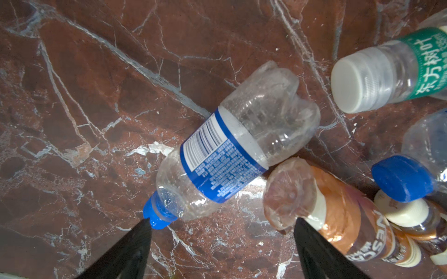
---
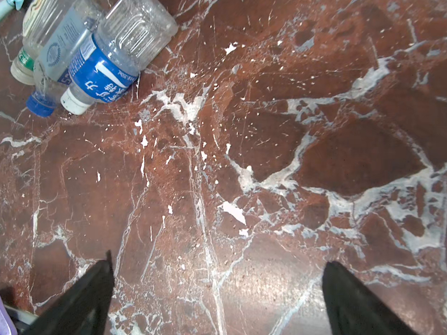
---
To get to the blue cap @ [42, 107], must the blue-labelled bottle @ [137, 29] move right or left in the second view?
left

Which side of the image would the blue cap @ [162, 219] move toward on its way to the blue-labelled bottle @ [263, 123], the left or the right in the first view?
right

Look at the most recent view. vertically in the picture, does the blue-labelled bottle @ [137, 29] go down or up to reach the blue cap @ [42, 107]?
down

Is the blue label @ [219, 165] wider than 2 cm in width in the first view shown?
yes

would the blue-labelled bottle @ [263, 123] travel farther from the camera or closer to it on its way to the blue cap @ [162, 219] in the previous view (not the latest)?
farther

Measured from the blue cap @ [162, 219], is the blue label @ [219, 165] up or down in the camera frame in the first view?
up

